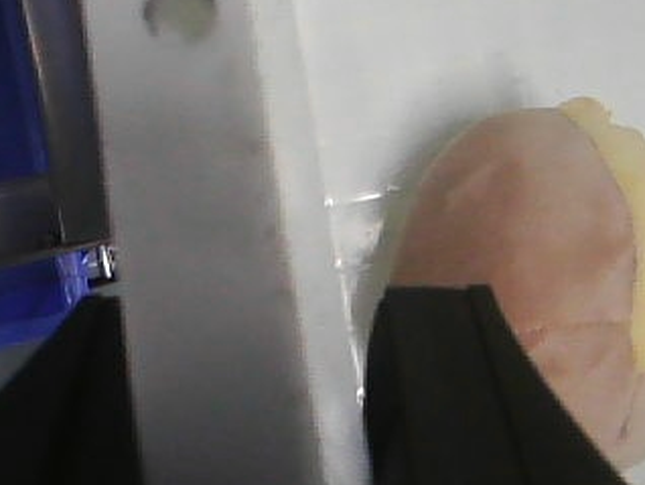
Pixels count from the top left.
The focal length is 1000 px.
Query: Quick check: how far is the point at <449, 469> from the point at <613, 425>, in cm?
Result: Roughly 17.6 centimetres.
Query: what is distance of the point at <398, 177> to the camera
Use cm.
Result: 30.3 centimetres or so.
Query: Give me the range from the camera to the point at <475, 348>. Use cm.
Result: Estimated at 9.4 centimetres.
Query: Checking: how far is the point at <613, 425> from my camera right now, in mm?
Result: Approximately 243 millimetres.
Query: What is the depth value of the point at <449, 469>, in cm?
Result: 7.8 centimetres from the camera.
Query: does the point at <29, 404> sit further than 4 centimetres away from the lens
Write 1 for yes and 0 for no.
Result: 1
